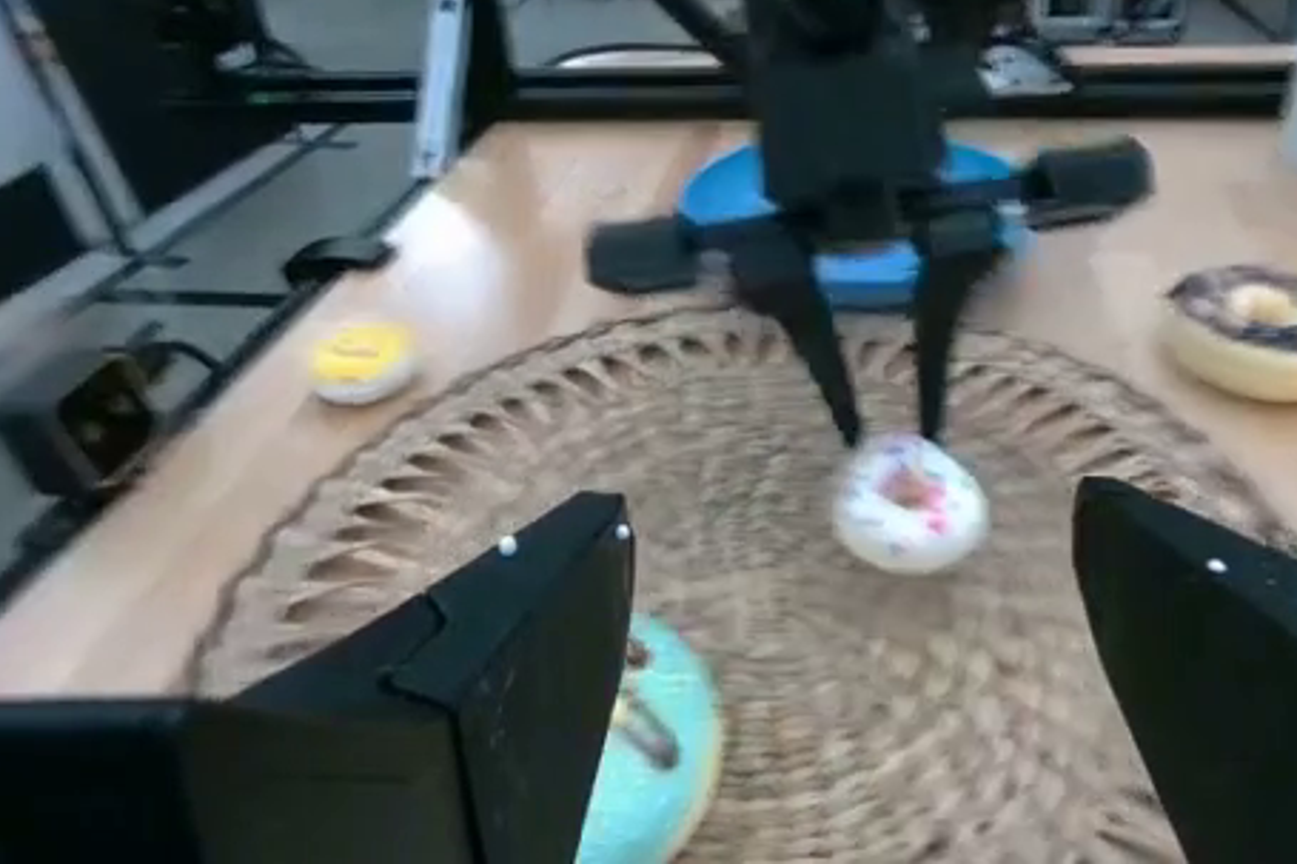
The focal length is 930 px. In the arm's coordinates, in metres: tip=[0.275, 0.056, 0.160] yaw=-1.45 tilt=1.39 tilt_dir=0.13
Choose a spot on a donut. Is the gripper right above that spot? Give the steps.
Donut: pixel (1267, 337)
Going straight down, the gripper lands: below the picture
Error right in the picture ≈ 0.183 m
Error up in the picture ≈ 0.247 m
Picture right, in the arm's axes = (cos(yaw), sin(yaw)) = (cos(-1.45), sin(-1.45)) = (0.121, -0.993)
Picture up, in the arm's axes = (-sin(yaw), cos(yaw)) = (0.993, 0.121)
Move = error right * picture right + error up * picture up = 0.183 * (0.121, -0.993) + 0.247 * (0.993, 0.121) = (0.267, -0.152) m
New position = tip + move = (0.275, 0.056) + (0.267, -0.152) = (0.542, -0.096) m
Distance to move = sqrt(0.267^2 + (-0.152)^2) = 0.307 m
Lined up (within 0.02 m)? 0.307 >= 0.02, so no
